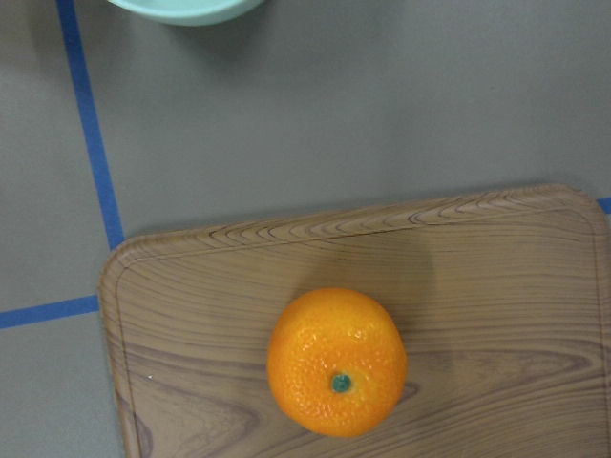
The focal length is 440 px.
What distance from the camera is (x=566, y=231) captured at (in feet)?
0.820

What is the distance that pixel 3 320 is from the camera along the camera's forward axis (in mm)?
270

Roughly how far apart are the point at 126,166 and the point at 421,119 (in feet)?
0.573

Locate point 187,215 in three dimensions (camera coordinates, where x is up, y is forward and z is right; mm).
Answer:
(10, 264, -70)

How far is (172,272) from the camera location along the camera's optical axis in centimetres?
25.6

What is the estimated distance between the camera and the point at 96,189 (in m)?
0.263

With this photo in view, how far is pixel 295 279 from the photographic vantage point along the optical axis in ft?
0.838

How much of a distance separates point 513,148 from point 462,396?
0.147 metres

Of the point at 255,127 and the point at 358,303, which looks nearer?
the point at 358,303

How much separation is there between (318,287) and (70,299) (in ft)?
0.495

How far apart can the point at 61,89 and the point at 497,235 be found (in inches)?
10.40

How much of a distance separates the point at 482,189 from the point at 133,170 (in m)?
0.206

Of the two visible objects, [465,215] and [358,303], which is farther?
[465,215]

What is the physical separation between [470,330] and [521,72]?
0.498ft

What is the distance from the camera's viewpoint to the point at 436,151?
0.851ft

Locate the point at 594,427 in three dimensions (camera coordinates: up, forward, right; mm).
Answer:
(-115, 257, 168)

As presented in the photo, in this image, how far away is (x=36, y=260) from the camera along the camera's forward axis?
267mm

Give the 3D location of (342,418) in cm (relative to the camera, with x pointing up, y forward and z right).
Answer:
(-9.0, 21.3, 1.7)

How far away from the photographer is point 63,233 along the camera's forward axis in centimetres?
26.5

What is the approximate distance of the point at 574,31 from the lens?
9.95 inches
